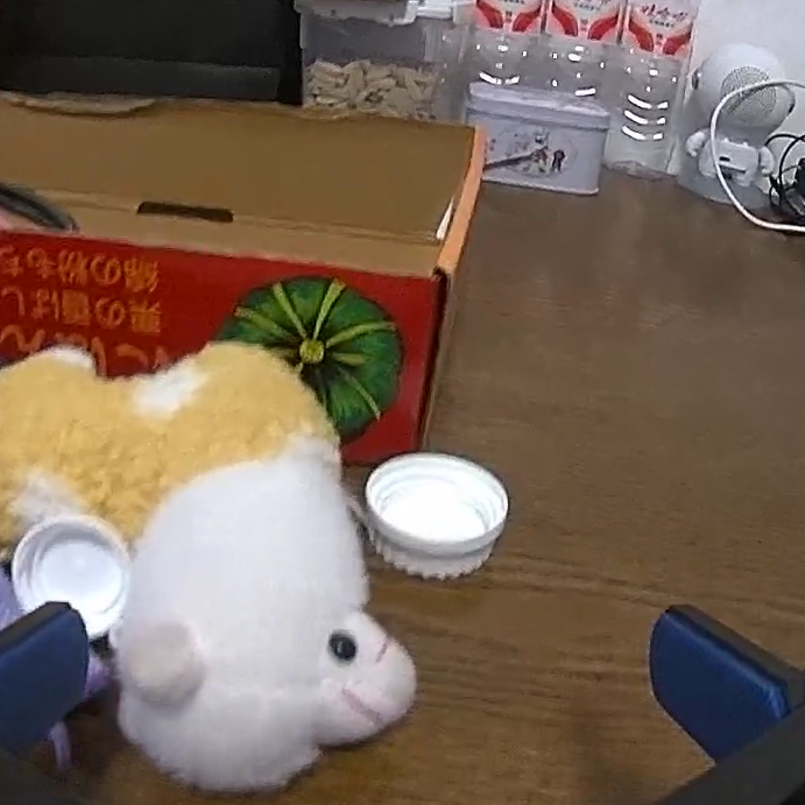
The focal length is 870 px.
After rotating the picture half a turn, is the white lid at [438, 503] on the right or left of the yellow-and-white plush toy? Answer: Left
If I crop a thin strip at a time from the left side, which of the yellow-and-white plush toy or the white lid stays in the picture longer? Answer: The white lid
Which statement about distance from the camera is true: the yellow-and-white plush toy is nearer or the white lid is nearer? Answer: The yellow-and-white plush toy is nearer
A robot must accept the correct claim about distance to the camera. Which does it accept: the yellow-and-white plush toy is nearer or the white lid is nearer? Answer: The yellow-and-white plush toy is nearer
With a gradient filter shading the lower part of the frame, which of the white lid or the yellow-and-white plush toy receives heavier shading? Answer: The yellow-and-white plush toy
